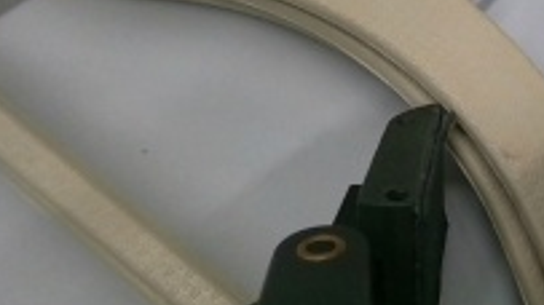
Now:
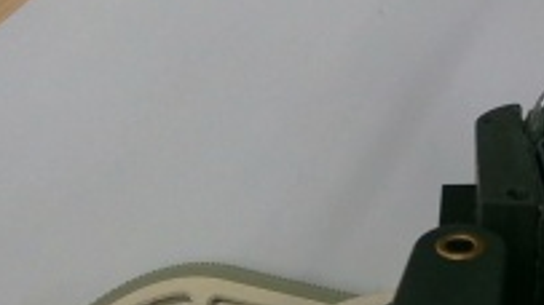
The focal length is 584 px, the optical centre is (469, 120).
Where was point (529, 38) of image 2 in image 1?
out of view
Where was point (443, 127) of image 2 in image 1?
out of view
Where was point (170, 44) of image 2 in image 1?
out of view
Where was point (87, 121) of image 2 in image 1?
out of view
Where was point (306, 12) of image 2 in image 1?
out of view
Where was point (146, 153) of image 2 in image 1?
out of view
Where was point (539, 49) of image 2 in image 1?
out of view
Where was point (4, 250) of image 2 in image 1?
out of view
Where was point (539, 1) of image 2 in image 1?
out of view
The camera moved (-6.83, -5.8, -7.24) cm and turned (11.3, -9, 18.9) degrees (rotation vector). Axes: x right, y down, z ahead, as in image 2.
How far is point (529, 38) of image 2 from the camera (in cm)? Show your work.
Same point in image 1: out of view, so can't triangulate
Estimated depth ≈ 27.4 cm
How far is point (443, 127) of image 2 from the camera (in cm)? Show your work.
Same point in image 1: out of view, so can't triangulate
Estimated depth ≈ 25.4 cm
